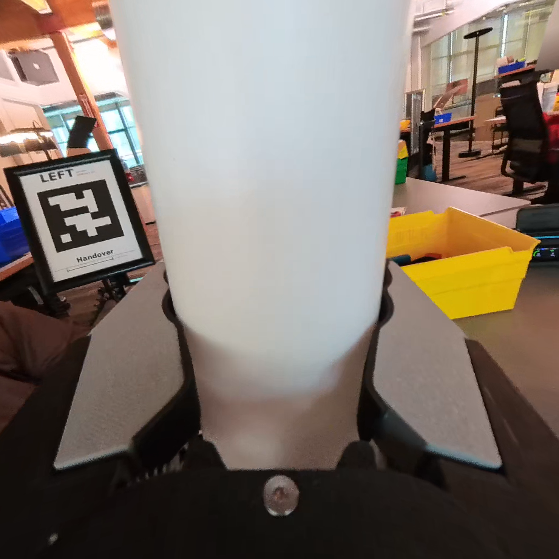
(1) Camera distance of point (x=9, y=269), in meters?
Solution: 1.36
(2) Distance of point (x=525, y=148) from the lens, in meters?
Solution: 2.29
(3) How far do you reckon point (x=9, y=269) is from point (x=252, y=342), in meters?
Solution: 1.75
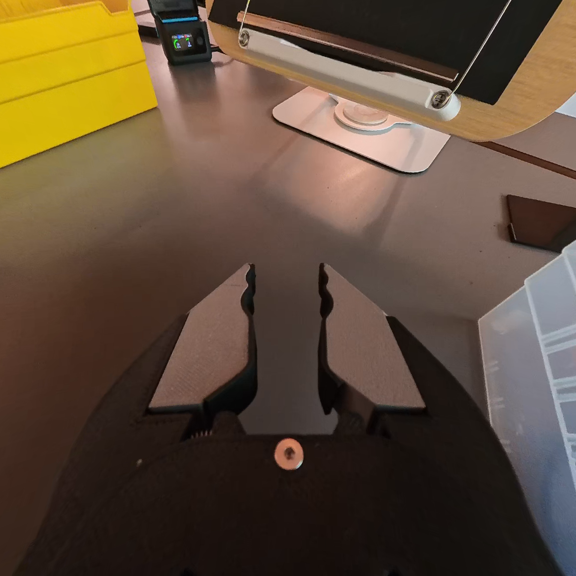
(4) Camera distance of point (x=384, y=163), in meters?
Solution: 0.29
(5) Distance of point (x=481, y=140) from the lens, in meters?
Solution: 0.20
(6) How far do you reckon point (x=523, y=482) is from point (x=568, y=448), in meters?
Solution: 0.04
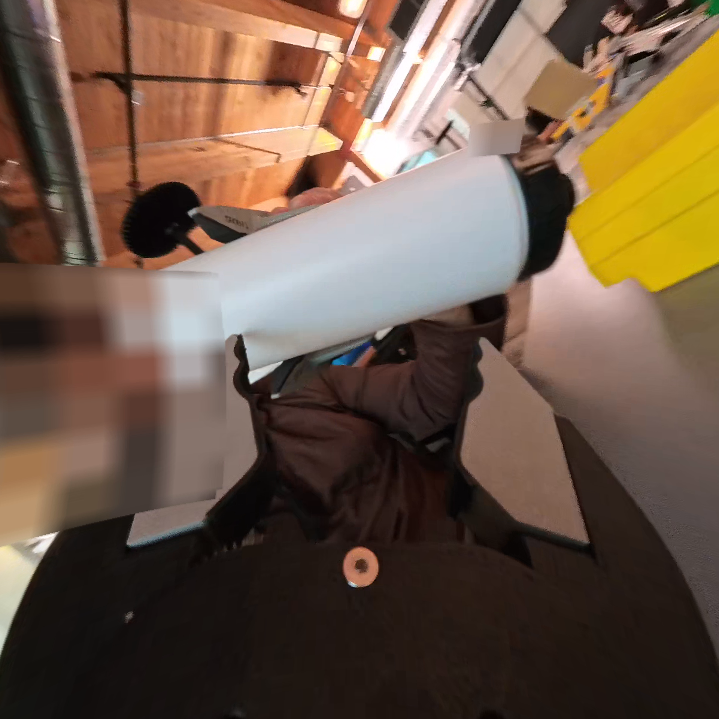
(7) Camera distance of point (x=3, y=578), in meters?
Solution: 1.83
(8) Distance of point (x=403, y=69) from the lens, in meters?
Solution: 3.76
(9) How far do you reckon point (x=164, y=167) is from point (x=630, y=136), in meters?
Solution: 3.63
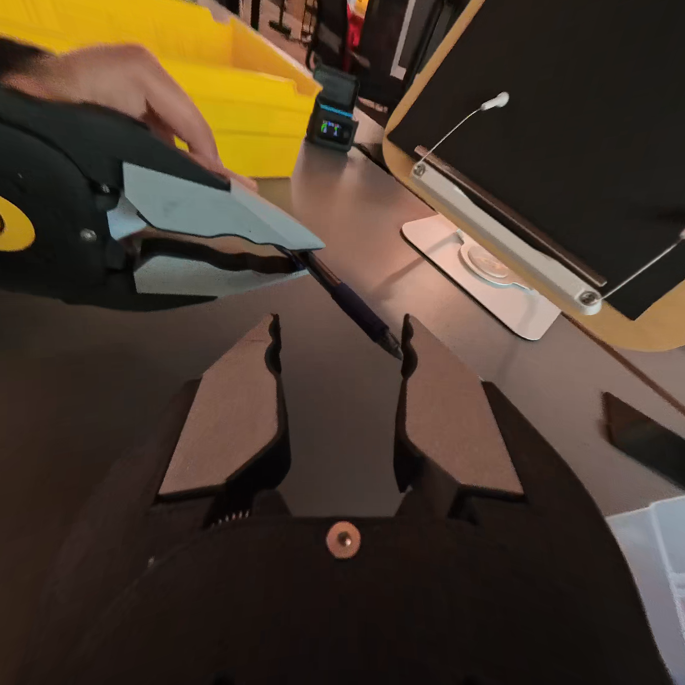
(10) Camera distance of point (x=341, y=599), in meters?
Solution: 0.04
(11) Distance of point (x=95, y=288) from the lens, in meters?
Solution: 0.14
(12) How far do you reckon point (x=320, y=295) is from point (x=576, y=380), in meters?
Solution: 0.30
